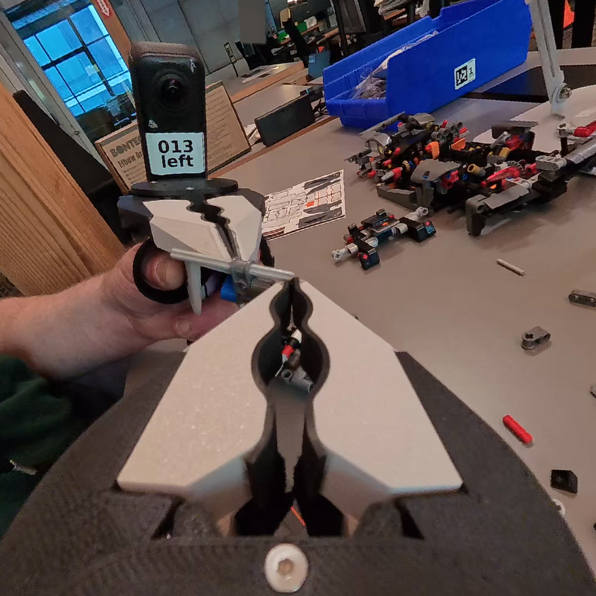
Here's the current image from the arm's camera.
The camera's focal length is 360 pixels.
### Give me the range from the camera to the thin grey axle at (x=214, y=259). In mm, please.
156

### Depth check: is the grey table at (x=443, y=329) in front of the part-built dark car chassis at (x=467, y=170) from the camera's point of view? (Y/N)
Y

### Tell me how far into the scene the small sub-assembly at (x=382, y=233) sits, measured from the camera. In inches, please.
13.9

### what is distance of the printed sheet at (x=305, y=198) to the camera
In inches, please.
20.8

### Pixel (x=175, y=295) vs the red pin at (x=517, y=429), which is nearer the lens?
red pin at (x=517, y=429)

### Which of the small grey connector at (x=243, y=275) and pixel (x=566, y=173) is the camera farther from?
pixel (x=566, y=173)

